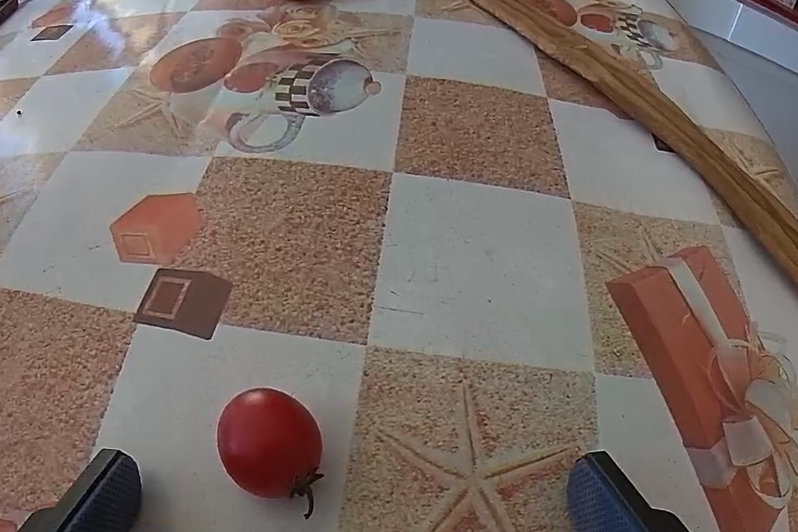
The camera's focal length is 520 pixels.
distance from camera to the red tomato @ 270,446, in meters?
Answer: 0.100 m
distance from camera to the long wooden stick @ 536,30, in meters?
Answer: 0.218 m
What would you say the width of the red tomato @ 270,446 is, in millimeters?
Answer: 23 mm
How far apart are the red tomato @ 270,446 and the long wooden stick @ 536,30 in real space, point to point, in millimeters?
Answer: 229 mm
